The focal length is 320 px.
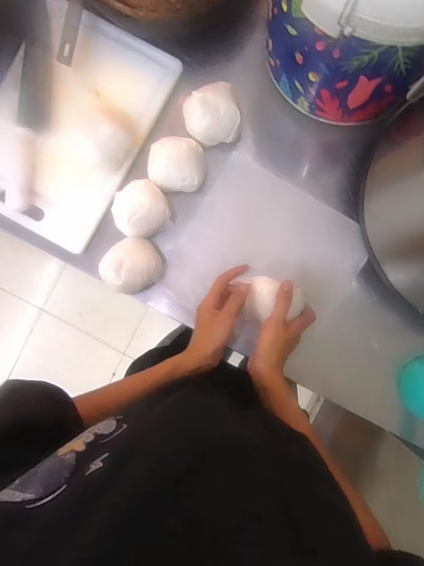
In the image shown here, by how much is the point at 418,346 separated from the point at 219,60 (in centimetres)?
54.3

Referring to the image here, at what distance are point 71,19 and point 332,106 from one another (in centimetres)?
38.6

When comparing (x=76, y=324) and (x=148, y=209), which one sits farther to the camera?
(x=76, y=324)

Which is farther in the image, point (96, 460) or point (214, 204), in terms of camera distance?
point (214, 204)

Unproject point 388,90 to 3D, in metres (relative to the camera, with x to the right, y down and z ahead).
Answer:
(0.215, -0.235, 0.394)

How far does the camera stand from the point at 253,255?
0.510m

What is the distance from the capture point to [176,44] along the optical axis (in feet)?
1.637

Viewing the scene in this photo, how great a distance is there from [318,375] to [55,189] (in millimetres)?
505

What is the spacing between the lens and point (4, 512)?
0.170m

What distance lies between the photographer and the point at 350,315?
0.517 metres

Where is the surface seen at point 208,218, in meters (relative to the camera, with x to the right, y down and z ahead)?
(-0.006, -0.102, 0.509)

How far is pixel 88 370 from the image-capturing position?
1266 millimetres

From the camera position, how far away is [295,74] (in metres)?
0.430

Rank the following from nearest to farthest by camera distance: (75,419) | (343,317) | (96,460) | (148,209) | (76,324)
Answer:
(96,460) → (75,419) → (148,209) → (343,317) → (76,324)

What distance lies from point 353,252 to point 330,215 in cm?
6.8

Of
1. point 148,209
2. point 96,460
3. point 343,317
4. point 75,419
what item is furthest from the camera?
point 343,317

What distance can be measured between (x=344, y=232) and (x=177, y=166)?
273 millimetres

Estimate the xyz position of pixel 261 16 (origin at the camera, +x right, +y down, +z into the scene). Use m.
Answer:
(0.074, -0.395, 0.479)

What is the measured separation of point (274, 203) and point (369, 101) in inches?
6.94

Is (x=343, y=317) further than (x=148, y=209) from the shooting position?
Yes

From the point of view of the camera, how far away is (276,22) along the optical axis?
40.5cm

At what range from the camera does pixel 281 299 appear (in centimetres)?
42.1

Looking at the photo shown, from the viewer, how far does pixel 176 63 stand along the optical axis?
0.506m
